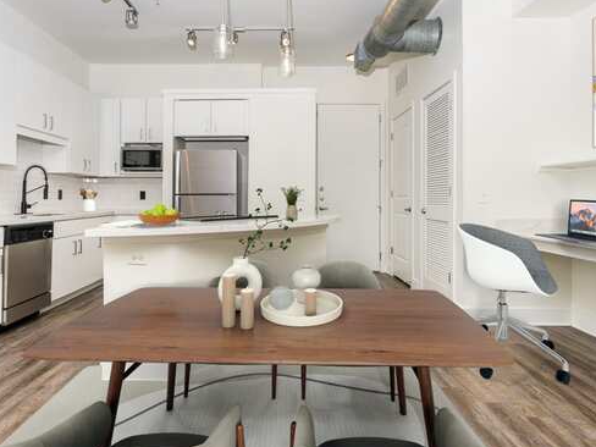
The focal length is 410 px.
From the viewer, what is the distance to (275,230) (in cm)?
305

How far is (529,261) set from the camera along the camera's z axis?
9.03ft

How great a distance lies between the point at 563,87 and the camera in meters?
3.41

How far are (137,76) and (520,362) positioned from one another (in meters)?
5.75

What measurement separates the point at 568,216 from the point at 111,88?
228 inches

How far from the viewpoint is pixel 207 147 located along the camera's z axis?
5309 mm

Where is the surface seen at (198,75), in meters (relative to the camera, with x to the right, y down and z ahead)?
(-1.38, -2.06, 5.75)

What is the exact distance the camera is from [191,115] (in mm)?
5152

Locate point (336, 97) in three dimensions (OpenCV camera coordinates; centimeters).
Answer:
(57, -186, 599)

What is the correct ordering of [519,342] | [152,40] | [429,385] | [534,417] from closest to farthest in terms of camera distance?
[429,385] → [534,417] → [519,342] → [152,40]

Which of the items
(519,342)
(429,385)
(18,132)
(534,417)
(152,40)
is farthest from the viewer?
(152,40)

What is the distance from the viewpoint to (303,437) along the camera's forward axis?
0.86m

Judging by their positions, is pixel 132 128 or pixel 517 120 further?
pixel 132 128

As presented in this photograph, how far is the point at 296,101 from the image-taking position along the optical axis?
5024 millimetres

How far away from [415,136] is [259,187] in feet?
6.45

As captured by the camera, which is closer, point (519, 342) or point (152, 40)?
point (519, 342)

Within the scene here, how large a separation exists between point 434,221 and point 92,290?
409 cm

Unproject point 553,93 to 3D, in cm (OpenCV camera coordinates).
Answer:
(220, -112, 343)

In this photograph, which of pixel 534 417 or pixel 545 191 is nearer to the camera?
pixel 534 417

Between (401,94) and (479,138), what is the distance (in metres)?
2.12

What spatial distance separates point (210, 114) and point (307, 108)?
3.95 feet

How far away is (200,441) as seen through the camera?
1.14m

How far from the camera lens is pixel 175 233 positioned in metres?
2.19
